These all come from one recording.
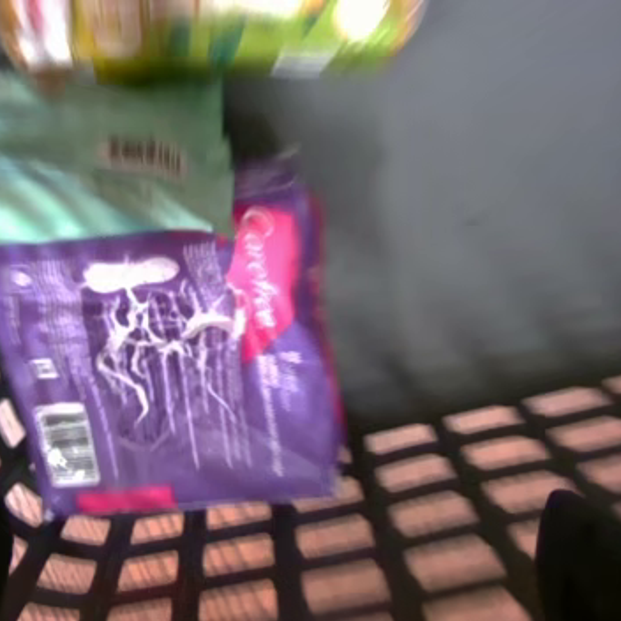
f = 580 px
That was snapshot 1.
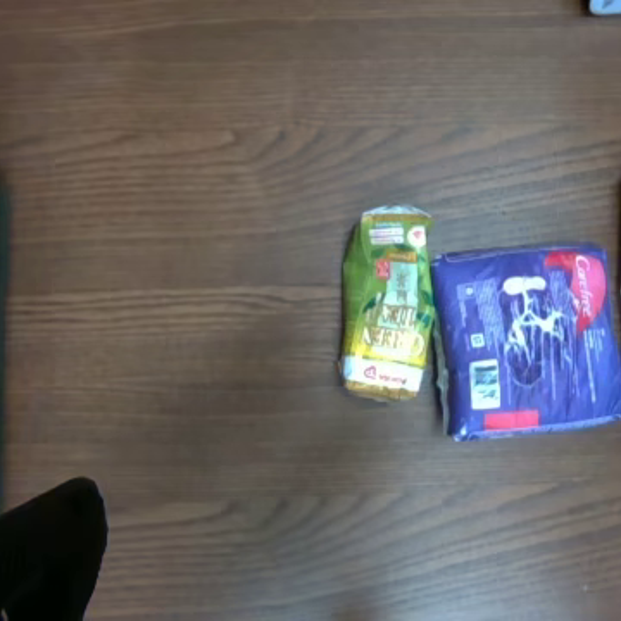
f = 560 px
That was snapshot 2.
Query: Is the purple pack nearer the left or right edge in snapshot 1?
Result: left
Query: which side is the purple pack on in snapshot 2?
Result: right
